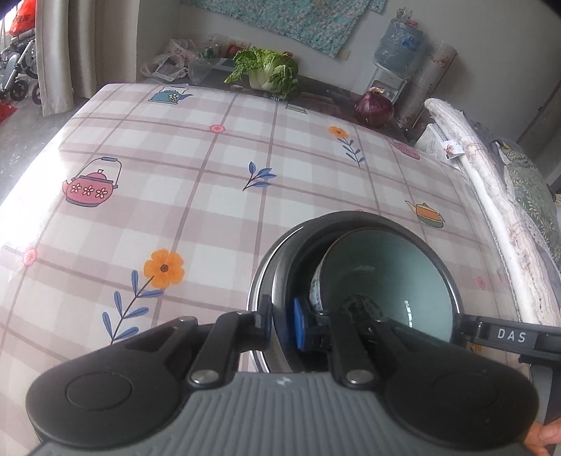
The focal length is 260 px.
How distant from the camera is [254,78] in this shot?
49.7 cm

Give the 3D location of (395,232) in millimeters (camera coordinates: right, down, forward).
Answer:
(93, -6, 202)

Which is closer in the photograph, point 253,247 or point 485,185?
point 253,247

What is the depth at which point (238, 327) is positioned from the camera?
0.306ft

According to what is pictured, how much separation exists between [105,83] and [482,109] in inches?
115.47

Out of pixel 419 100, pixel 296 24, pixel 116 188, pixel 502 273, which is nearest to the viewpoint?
pixel 116 188

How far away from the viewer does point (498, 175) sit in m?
0.440

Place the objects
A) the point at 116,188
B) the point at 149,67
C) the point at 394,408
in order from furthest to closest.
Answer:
the point at 149,67 → the point at 116,188 → the point at 394,408

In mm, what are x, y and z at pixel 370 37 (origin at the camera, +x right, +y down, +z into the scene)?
(633, -1465, 1397)

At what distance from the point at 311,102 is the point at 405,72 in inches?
57.44

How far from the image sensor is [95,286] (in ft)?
0.572

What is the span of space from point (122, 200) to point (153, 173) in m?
0.048

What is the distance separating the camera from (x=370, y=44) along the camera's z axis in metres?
1.448

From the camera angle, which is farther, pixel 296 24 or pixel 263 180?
pixel 296 24

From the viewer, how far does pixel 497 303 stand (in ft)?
0.968

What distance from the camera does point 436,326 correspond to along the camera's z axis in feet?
0.557

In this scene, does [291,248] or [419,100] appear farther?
[419,100]

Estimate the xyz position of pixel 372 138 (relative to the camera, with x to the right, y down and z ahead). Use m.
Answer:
(0.164, -0.184, 0.434)

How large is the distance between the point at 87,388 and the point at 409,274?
218 millimetres

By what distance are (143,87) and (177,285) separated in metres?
0.377

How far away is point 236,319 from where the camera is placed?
0.319 feet

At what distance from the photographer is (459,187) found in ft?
1.476

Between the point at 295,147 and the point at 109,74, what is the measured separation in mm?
1586
